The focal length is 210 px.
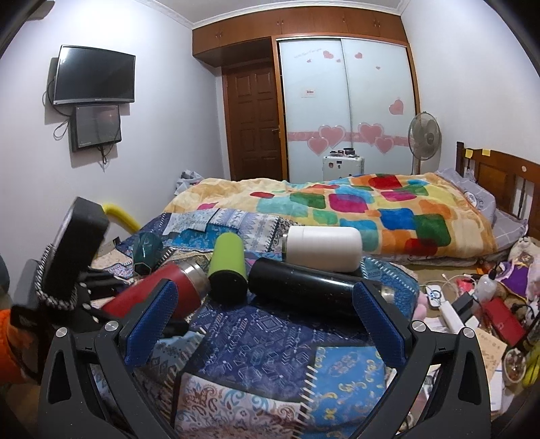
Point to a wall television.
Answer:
[95, 79]

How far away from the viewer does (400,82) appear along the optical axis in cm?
147.8

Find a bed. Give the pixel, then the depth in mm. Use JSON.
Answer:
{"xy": [371, 216], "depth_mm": 710}

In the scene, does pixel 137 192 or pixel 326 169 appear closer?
pixel 137 192

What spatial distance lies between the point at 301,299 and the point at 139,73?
2.03 meters

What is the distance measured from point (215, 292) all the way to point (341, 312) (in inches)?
7.26

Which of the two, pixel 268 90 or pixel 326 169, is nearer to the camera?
pixel 326 169

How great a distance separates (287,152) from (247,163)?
927 millimetres

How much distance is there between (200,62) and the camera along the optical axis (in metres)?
2.06

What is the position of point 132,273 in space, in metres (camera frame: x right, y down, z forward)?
(-0.303, 0.113, 0.401)

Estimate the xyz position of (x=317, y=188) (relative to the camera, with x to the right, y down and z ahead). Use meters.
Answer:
(0.249, -0.168, 0.953)

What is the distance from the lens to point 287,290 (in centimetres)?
27.2

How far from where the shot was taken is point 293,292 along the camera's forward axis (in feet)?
0.88

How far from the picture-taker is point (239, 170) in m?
3.01

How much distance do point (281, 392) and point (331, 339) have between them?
98mm

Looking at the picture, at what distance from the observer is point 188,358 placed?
0.21 meters

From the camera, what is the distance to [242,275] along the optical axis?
1.002ft

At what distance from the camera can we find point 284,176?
2252mm

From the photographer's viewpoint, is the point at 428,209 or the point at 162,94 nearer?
the point at 428,209

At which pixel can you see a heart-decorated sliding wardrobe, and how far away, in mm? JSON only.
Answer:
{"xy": [348, 111], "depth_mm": 1811}
